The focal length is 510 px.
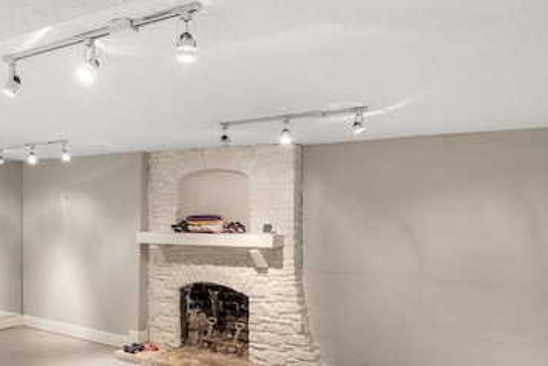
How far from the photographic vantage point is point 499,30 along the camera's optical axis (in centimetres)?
243

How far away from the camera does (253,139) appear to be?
519cm

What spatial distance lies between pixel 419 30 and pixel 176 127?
2635 millimetres

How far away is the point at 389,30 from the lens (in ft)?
7.79

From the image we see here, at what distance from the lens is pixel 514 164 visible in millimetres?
4722

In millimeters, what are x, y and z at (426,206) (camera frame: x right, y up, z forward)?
(1389, -234, 5001)

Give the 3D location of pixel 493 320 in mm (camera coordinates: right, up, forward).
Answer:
(1875, -1213, 4678)

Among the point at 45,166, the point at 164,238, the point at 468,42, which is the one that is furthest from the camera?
the point at 45,166

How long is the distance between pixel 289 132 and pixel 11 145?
3.30 m

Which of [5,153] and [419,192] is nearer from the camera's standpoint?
[419,192]

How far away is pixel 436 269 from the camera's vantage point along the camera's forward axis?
4.92 m

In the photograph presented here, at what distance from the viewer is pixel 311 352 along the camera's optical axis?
17.0 ft

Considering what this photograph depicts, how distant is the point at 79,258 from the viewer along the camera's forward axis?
6.50 meters

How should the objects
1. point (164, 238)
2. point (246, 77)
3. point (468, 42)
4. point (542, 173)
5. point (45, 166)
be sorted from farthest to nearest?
point (45, 166), point (164, 238), point (542, 173), point (246, 77), point (468, 42)

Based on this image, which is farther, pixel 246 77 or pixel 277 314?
pixel 277 314

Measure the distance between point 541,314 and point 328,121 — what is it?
239 centimetres

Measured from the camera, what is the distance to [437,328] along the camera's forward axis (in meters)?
4.87

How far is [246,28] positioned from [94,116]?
2224mm

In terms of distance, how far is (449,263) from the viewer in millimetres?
4877

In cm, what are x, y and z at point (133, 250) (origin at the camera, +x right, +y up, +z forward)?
(-175, -85, 610)

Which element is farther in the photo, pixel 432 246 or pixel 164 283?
pixel 164 283

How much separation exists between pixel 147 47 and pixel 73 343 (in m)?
4.96

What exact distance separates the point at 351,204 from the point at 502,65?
2523 mm
